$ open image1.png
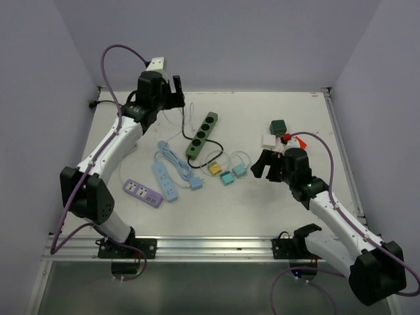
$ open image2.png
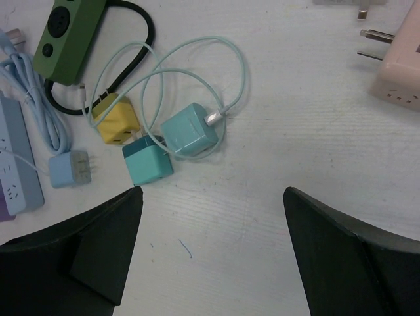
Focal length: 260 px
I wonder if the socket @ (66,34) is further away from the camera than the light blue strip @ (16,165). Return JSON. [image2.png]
{"answer": false}
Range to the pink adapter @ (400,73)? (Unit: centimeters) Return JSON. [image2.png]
{"answer_cm": 15.0}
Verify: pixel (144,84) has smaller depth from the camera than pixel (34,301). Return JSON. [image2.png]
{"answer": false}
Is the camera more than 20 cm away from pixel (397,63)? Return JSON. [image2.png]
{"answer": false}
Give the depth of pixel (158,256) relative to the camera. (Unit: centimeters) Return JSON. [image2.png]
{"answer_cm": 28.8}
